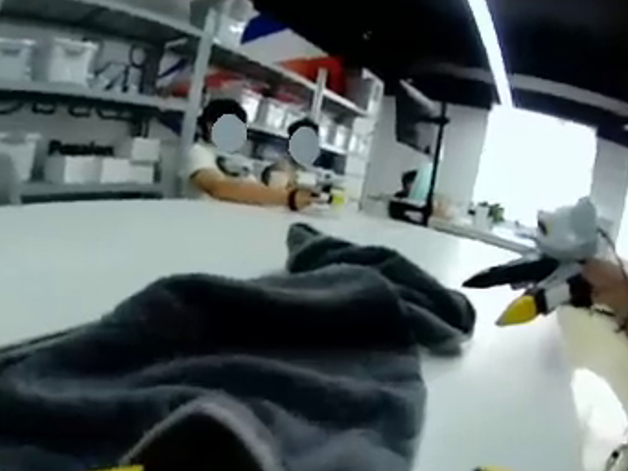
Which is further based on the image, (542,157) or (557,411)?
(542,157)

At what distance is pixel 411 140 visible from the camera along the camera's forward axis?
6.750ft

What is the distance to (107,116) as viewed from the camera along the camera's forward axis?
2523mm

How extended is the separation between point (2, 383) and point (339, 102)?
15.168ft

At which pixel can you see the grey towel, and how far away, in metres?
(218, 379), 0.226 metres

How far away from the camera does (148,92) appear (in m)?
2.763

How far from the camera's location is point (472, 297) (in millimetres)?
605

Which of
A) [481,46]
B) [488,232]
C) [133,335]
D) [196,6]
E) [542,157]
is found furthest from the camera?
[542,157]

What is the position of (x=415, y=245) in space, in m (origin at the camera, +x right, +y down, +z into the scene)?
(0.292, 0.025, 1.096)

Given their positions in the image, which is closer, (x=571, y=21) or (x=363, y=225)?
(x=363, y=225)

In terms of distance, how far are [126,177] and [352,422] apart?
2390mm

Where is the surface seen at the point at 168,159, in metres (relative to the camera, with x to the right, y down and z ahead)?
(-0.644, -0.356, 1.625)

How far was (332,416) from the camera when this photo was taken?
21.6 centimetres

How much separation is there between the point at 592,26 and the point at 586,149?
2762 mm

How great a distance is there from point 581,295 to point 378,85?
5536 mm

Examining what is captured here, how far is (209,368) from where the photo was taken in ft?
0.751

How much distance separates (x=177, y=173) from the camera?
1.576 m

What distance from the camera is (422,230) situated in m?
1.586
